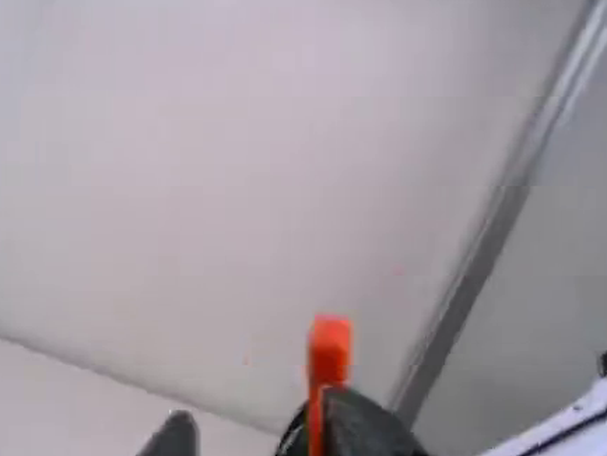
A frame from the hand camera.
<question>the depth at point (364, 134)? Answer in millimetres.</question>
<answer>906</answer>
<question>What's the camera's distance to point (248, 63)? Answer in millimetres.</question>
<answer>865</answer>
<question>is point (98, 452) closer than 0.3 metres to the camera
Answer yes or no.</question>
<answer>No.</answer>
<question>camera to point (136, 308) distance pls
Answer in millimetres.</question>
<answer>942</answer>
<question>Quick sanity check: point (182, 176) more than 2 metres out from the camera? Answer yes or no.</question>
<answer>No.</answer>
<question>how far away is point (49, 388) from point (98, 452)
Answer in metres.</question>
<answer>0.161</answer>
